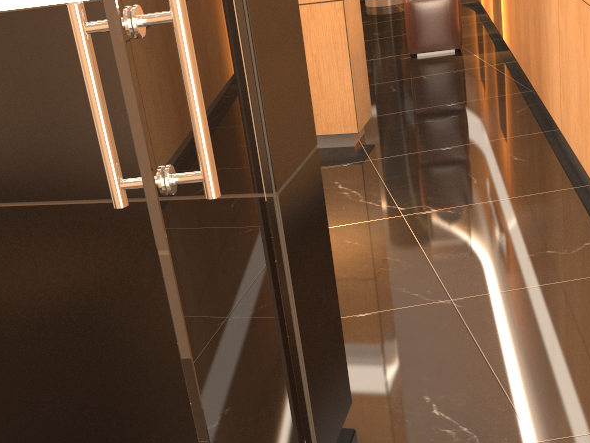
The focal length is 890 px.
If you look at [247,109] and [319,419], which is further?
[319,419]

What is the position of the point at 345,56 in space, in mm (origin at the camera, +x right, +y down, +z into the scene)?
(310, -1014, 5508)

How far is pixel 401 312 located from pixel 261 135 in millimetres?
1573

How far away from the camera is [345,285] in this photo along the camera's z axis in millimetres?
3851

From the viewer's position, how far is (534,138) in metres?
5.40

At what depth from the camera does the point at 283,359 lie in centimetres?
226

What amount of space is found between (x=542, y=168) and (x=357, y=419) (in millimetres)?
2481

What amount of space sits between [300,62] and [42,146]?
0.73 metres

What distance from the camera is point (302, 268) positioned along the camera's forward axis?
2.41 meters

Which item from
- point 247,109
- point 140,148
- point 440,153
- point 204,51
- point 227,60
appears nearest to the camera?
point 140,148

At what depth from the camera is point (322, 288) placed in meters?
2.59

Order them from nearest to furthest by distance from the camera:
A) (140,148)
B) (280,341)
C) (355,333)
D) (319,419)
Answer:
(140,148) < (280,341) < (319,419) < (355,333)

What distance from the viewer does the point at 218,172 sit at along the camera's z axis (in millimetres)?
1729

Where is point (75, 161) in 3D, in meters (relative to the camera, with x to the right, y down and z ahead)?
(-0.58, -0.16, 2.35)

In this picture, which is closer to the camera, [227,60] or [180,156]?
[180,156]

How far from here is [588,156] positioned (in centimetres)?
434

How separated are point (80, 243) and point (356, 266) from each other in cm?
180

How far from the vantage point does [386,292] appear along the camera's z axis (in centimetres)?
373

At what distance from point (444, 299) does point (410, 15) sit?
4.84 metres

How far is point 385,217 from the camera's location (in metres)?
4.53

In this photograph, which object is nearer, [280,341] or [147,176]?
[147,176]

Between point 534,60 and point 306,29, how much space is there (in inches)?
62.1

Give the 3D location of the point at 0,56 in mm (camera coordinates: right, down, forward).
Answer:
(-763, -427, 2294)
